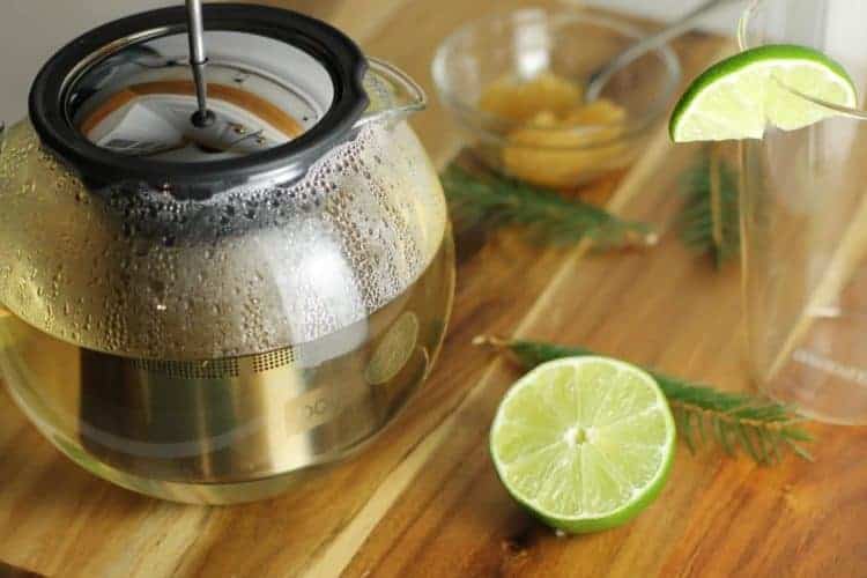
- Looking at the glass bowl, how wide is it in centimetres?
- I'd say 9.6cm.
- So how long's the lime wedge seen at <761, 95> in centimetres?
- I make the lime wedge seen at <761, 95> about 5.4cm.
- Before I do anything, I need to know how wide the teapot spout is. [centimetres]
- Probably around 2.1cm.
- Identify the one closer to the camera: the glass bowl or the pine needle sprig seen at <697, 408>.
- Going with the pine needle sprig.
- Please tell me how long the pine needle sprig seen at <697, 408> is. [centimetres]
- I'd put the pine needle sprig seen at <697, 408> at 11.5cm.
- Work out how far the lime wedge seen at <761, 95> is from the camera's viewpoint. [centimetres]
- 64.6cm, roughly.
